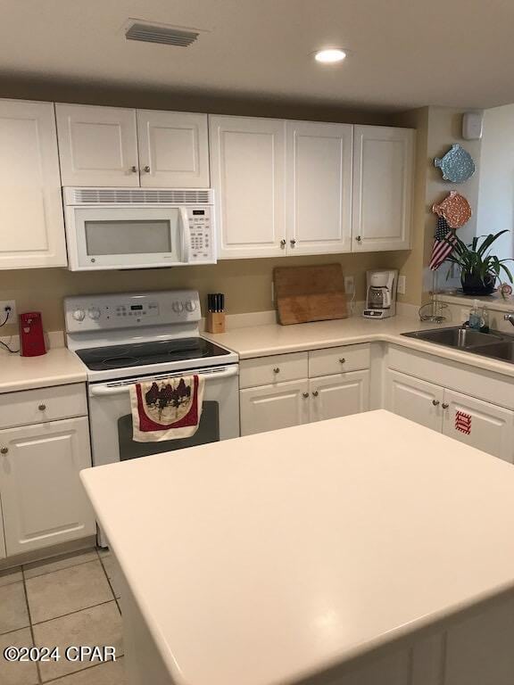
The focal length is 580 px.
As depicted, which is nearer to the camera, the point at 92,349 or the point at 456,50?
the point at 456,50

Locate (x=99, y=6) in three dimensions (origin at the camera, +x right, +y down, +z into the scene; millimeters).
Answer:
(-496, -1059, 1819)

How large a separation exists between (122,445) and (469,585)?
6.49ft

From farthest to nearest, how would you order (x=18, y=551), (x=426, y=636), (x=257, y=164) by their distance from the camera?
(x=257, y=164)
(x=18, y=551)
(x=426, y=636)

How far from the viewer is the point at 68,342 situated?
10.0 feet

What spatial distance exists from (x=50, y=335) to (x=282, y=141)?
166cm

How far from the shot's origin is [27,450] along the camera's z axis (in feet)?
8.42

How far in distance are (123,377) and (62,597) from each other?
38.5 inches

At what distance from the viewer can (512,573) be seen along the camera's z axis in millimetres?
1043

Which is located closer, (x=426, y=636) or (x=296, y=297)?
(x=426, y=636)

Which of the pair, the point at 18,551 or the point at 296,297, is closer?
the point at 18,551

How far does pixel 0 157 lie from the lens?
260 cm

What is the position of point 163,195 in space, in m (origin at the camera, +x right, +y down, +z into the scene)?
(-0.47, -0.74, 2.89)

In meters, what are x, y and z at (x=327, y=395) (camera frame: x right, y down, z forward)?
(0.39, 0.30, 3.23)

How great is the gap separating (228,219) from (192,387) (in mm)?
996

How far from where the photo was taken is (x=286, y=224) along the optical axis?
333 centimetres

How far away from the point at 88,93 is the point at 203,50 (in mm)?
927

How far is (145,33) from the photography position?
81.5 inches

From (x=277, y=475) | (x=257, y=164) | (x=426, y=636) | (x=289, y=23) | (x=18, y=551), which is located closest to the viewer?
(x=426, y=636)

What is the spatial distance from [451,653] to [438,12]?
1.90 m

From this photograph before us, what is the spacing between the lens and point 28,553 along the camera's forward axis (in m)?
2.70

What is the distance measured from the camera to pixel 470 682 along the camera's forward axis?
1165 millimetres

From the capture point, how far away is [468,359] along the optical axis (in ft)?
9.10
